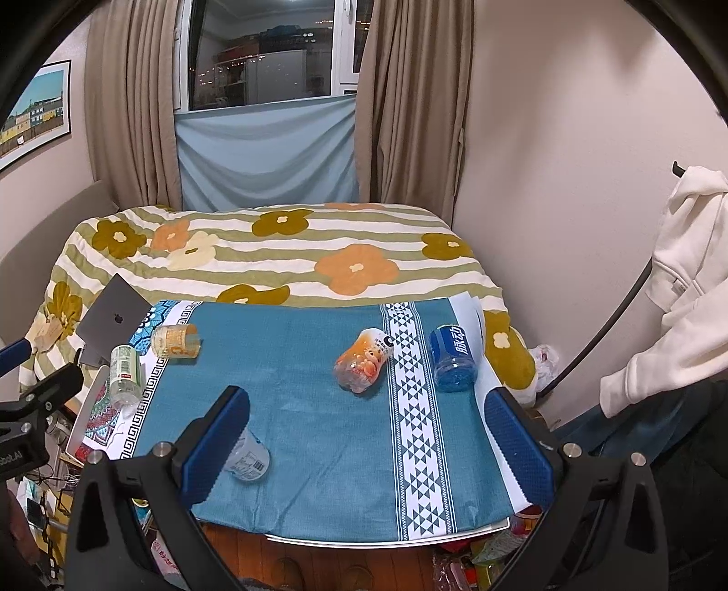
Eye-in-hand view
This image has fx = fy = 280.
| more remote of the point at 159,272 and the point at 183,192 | The point at 183,192. |
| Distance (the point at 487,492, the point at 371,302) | 0.623 m. |
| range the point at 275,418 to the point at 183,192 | 1.683 m. |
